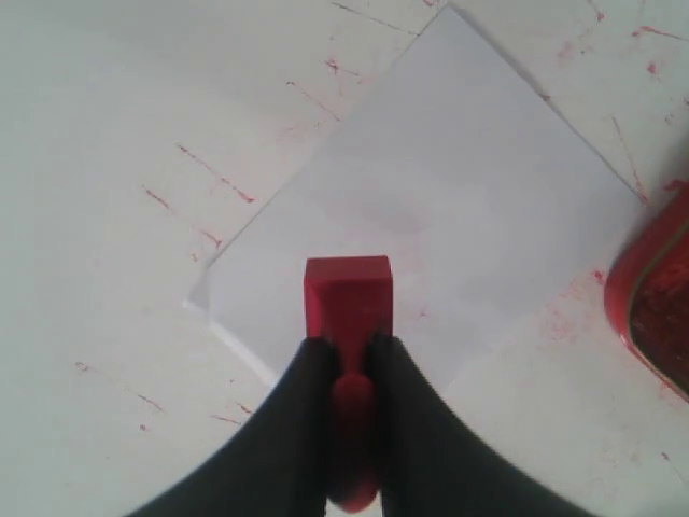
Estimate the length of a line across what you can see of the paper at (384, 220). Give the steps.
Physical size ≈ 10.6 cm
Endpoints: (317, 153), (502, 338)
Size in the image = sqrt((502 - 317)^2 + (338 - 153)^2) = 262 px
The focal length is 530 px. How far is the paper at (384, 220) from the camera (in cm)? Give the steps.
Depth = focal length * physical size / size in the image = 530 * 10.6 / 262 = 21.4 cm
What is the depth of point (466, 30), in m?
0.202
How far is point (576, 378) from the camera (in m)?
0.220
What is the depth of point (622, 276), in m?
0.200
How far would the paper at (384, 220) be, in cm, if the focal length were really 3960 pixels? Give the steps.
Depth = focal length * physical size / size in the image = 3960 * 10.6 / 262 = 160.2 cm
